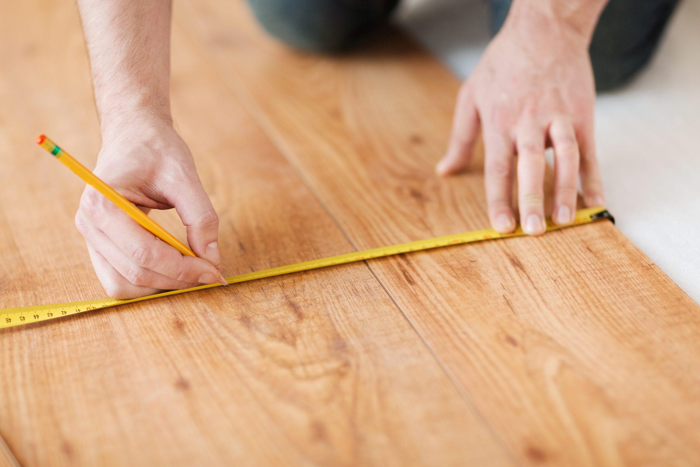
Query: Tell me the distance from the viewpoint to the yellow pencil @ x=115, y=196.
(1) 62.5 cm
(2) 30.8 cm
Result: (1) 62.5 cm
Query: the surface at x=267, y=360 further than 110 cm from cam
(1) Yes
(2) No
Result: (2) No
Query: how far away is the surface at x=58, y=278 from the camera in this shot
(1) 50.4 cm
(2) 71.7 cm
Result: (2) 71.7 cm
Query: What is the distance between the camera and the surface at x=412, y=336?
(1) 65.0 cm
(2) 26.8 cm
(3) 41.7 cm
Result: (1) 65.0 cm
